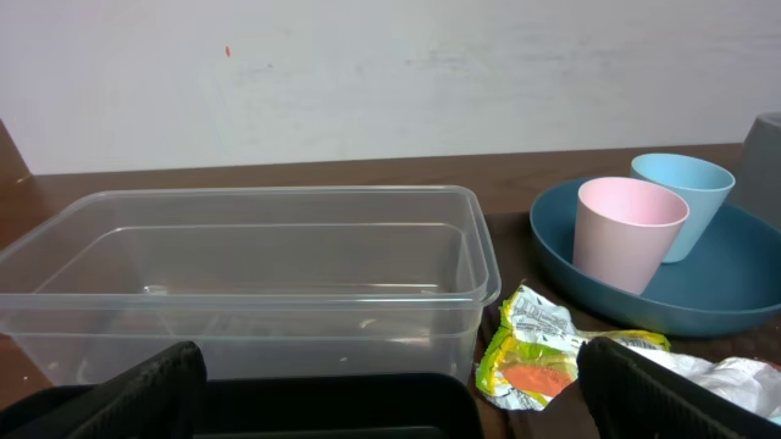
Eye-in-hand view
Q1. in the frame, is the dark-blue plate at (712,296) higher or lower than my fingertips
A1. higher

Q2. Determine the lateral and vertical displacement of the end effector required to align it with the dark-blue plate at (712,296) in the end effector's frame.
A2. 26 centimeters to the right; 13 centimeters down

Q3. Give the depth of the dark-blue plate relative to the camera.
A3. around 32 centimeters

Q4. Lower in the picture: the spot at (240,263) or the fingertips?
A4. the fingertips

